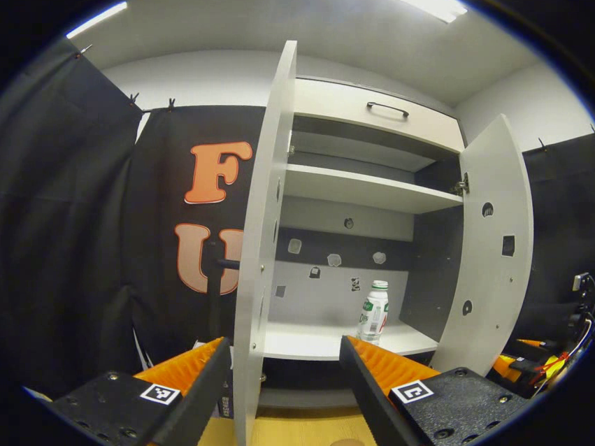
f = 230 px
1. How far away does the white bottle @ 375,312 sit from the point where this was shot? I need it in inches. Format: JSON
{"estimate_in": 17.7}
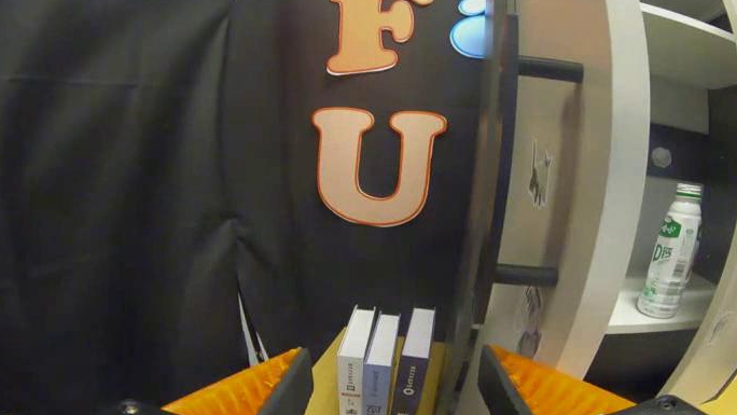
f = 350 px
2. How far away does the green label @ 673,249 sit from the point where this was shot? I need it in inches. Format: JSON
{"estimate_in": 12.2}
